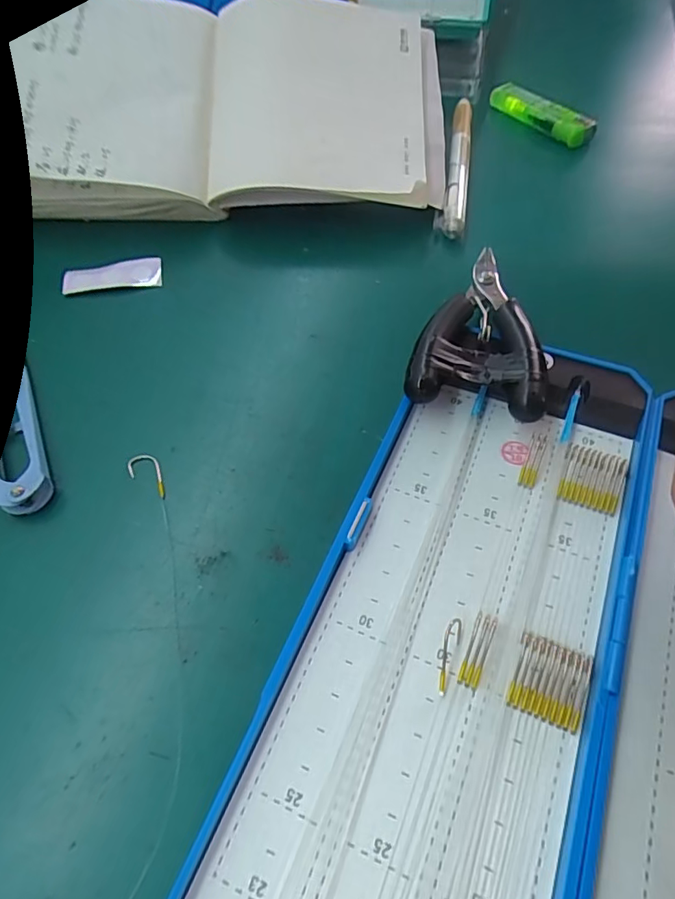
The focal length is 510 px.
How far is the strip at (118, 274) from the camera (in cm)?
25.2
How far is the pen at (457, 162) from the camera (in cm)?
29.8
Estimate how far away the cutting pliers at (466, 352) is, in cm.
21.4
